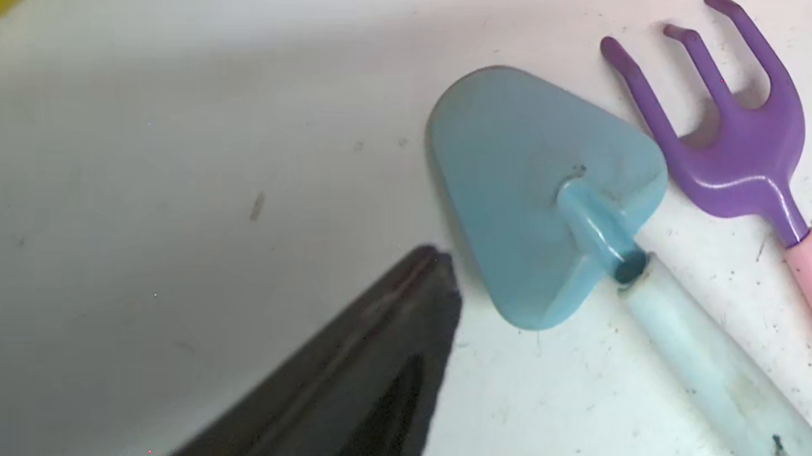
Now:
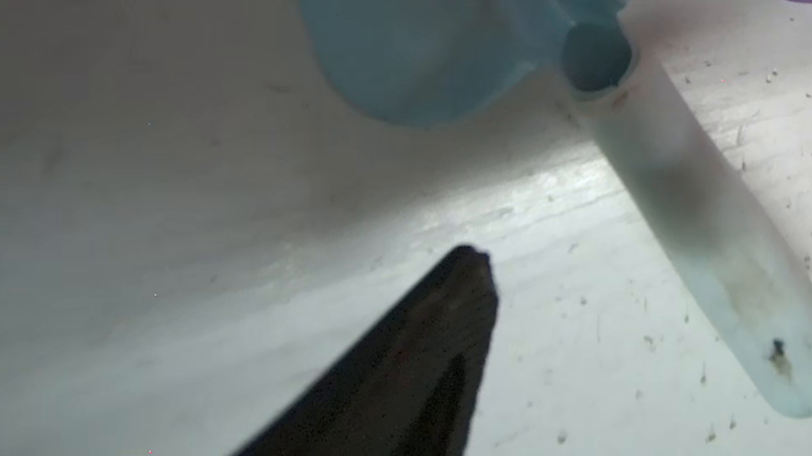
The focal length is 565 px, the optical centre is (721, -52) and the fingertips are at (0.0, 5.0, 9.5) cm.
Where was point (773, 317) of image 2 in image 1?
[767, 415]
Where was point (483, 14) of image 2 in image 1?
[574, 251]
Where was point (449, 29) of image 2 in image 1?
[559, 263]
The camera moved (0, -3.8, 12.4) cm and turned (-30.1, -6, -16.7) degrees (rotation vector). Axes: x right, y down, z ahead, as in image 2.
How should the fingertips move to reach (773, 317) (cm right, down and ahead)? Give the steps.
In image 1: (767, 415)
Lens distortion: small
Without the rotation = (767, 415) rotated by (30.1, 6, 16.7) degrees = (741, 49)
Parallax in y = 49 - 317 = -268 px
Pixels from centre = 49 - (-52) = 101 px
Depth = (focal length * move down - pixels from centre * move ahead) / parallax = (565 * (-3.8) - 101 * 12.4) / (-268) = (-2147 - 1252.4) / (-268) = -3399.4 / (-268) = 12.7 cm
Right of the camera: about 1.2 cm
Down from the camera: about 7.8 cm
Offset = (right, down, depth) - fingertips = (1.2, 7.8, 12.7) - (0.0, 5.0, 9.5) = (1.2, 2.8, 3.2) cm
If I closed now, would that point be between the fingertips? no
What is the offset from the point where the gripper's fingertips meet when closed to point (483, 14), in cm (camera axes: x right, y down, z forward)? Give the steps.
In image 1: (574, 251)
Lens distortion: small
Without the rotation = (574, 251) rotated by (30.1, 6, 16.7) degrees = (618, -109)
Parallax in x = 618 - 483 = 135 px
Pixels from centre = 618 - 721 = -103 px
Depth = (focal length * move right - pixels from centre * move ahead) / parallax = (565 * 0 - (-103) * 12.4) / 135 = (0 - (-1277.2)) / 135 = 1277.2 / 135 = 9.5 cm
Right of the camera = (x - centre x) * depth / focal length = (483 - 721) * 9.5 / 565 = -4.0 cm
Down from the camera = (y - centre y) * depth / focal length = (14 - (-52)) * 9.5 / 565 = 1.1 cm
Offset = (right, down, depth) - fingertips = (-4.0, 1.1, 9.5) - (0.0, 5.0, 9.5) = (-4.0, -3.9, 0.0) cm
If I closed now, would that point be between the fingertips? no
